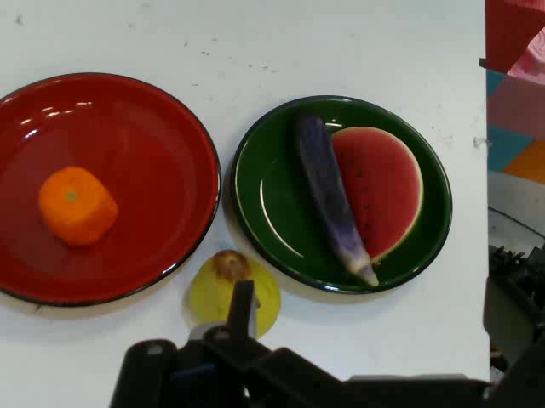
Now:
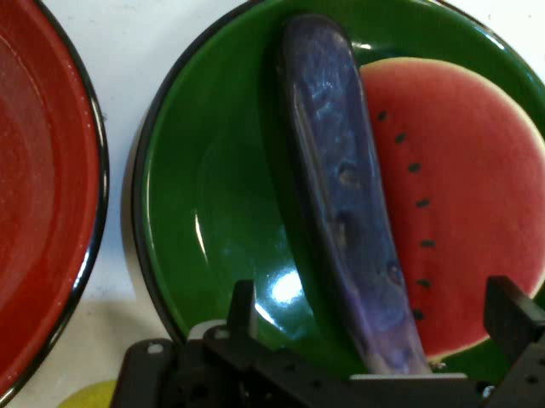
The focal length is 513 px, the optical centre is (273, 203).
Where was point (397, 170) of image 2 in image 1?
[351, 177]
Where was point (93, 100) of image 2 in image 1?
[213, 149]
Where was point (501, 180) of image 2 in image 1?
[396, 175]
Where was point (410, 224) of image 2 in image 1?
[359, 201]
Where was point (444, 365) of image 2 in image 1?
[379, 263]
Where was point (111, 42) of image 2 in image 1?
[214, 131]
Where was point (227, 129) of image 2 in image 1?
[270, 164]
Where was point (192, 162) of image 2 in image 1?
[254, 178]
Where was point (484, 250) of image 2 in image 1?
[392, 206]
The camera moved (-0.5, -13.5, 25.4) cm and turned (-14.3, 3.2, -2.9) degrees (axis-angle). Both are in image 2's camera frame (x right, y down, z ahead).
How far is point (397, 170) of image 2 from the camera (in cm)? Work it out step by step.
Same point in image 1: (351, 177)
Lens distortion: small
Corrected for the turn = (351, 177) rotated by (14.3, -3.2, 2.9) degrees = (329, 48)
Parallax in y = 48 − 170 = -122 px
Pixels from centre = 48 − 203 = -155 px
Depth = (focal length × move down − pixels from centre × move ahead) ÷ parallax = (513 × (-13.5) − (-155) × 25.4) ÷ (-122) = (-6925.5 − (-3937)) ÷ (-122) = -2988.5 ÷ (-122) = 24.5 cm
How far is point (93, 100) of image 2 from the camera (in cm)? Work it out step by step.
Same point in image 1: (213, 149)
Lens distortion: small
Corrected for the turn = (213, 149) rotated by (14.3, -3.2, 2.9) degrees = (185, 8)
Parallax in x = 185 − 93 = 92 px
Pixels from centre = 185 − 273 = -88 px
Depth = (focal length × move right − pixels from centre × move ahead) ÷ parallax = (513 × (-0.5) − (-88) × 25.4) ÷ 92 = (-256.5 − (-2235.2)) ÷ 92 = 1978.7 ÷ 92 = 21.5 cm
